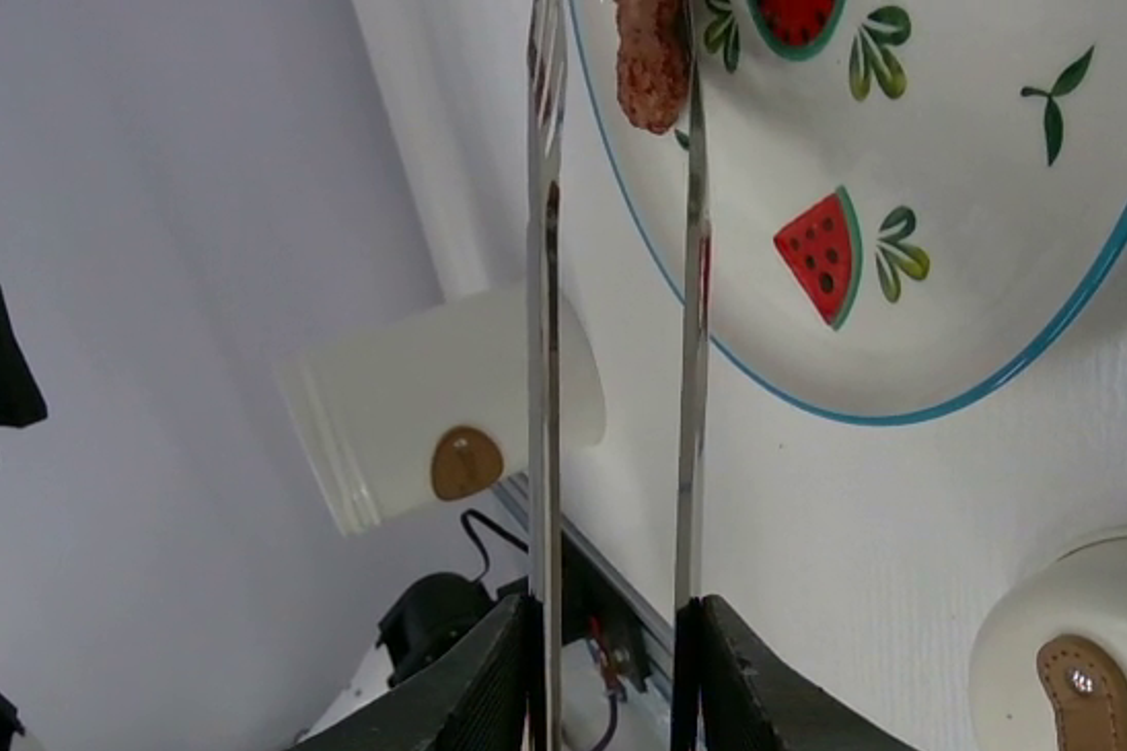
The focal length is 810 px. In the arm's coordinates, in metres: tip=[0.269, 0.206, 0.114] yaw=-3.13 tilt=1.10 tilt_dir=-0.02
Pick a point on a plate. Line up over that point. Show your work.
Plate: pixel (936, 169)
Where the gripper would land: (1019, 436)
Error right in the image ≈ -0.037 m
Error up in the image ≈ 0.046 m
Image right, in the arm's axes = (cos(yaw), sin(yaw)) = (cos(-3.13), sin(-3.13)) = (-1.000, -0.012)
Image up, in the arm's axes = (-sin(yaw), cos(yaw)) = (0.012, -1.000)
Move = error right · image right + error up · image up = -0.037 · (-1.000, -0.012) + 0.046 · (0.012, -1.000) = (0.038, -0.046) m
New position = tip + move = (0.269, 0.206) + (0.038, -0.046) = (0.307, 0.160) m
Distance to move = √(0.038² + (-0.046)²) = 0.060 m
Lined up to begin with (within 0.02 m)? 0.060 ≥ 0.02, so no
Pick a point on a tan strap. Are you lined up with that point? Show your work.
Tan strap: pixel (1088, 690)
Where the gripper would land: (1019, 436)
Error right in the image ≈ 0.051 m
Error up in the image ≈ -0.016 m
Image right, in the arm's axes = (cos(yaw), sin(yaw)) = (cos(-3.13), sin(-3.13)) = (-1.000, -0.012)
Image up, in the arm's axes = (-sin(yaw), cos(yaw)) = (0.012, -1.000)
Move = error right · image right + error up · image up = 0.051 · (-1.000, -0.012) + (-0.016) · (0.012, -1.000) = (-0.051, 0.015) m
New position = tip + move = (0.269, 0.206) + (-0.051, 0.015) = (0.218, 0.221) m
Distance to move = √((-0.051)² + 0.015²) = 0.053 m
Lined up (within 0.02 m)? 0.053 ≥ 0.02, so no
